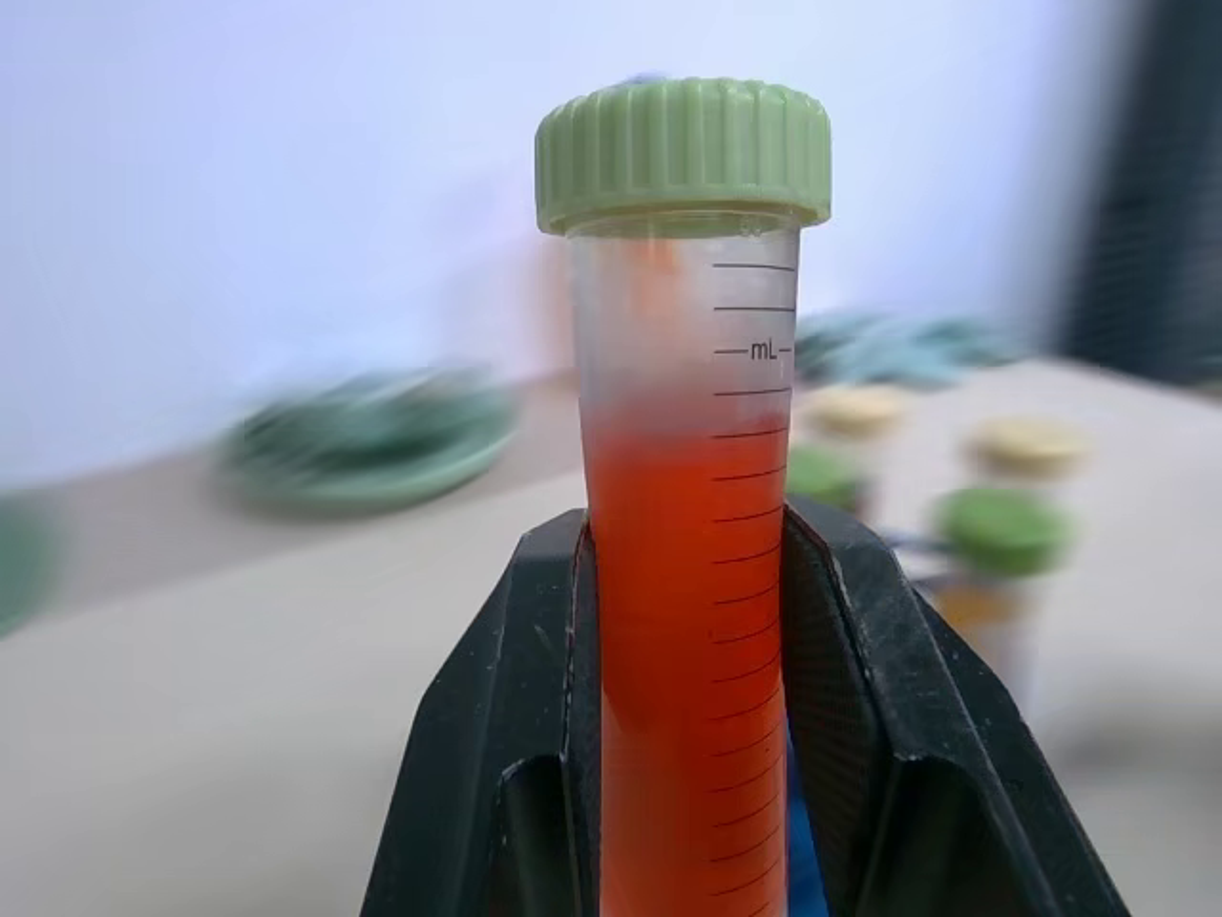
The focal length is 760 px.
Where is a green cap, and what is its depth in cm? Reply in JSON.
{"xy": [669, 144], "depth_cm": 7.1}
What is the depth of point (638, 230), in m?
0.078
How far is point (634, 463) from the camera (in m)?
0.083
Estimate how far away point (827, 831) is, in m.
0.070
